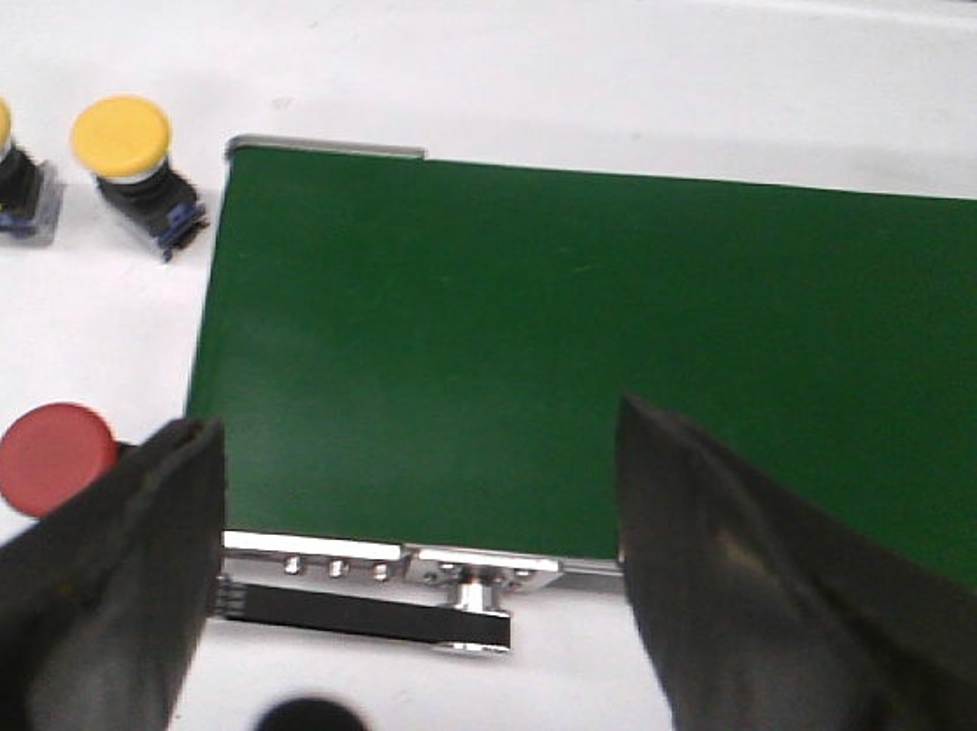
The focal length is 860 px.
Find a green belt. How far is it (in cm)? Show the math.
Pixel: (591, 353)
Edge pixels: (577, 555), (606, 176)
Size in the image = √((606 - 577)² + (555 - 176)²) = 380 px
Real size ≈ 14.5 cm
Distance = focal length · real size / size in the image = 860 · 14.5 / 380 = 32.8 cm
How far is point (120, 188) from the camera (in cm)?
35.0
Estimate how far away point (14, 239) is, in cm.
39.7
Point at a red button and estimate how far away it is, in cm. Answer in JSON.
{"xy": [57, 458], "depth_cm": 27.9}
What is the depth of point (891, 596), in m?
0.072
